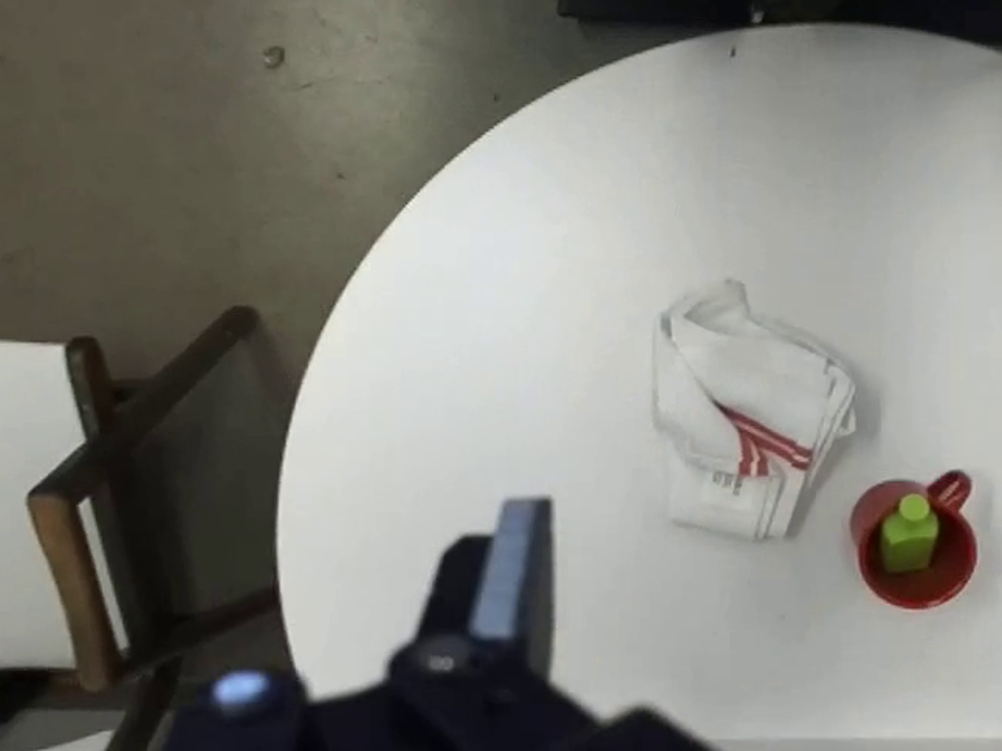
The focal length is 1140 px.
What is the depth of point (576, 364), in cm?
94.0
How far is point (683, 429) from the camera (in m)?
0.921
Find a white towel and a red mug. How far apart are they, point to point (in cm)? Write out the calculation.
White towel: pixel (756, 394), depth: about 89.7 cm
Red mug: pixel (914, 592), depth: about 90.2 cm
Gap across the image: about 20.2 cm
Depth gap = 90.2 - 89.7 = 0.5 cm
Total distance = sqrt(gap across the image^2 + depth gap^2) = sqrt(20.2^2 + 0.5^2) = 20.2 cm
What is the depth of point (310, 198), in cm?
171.5
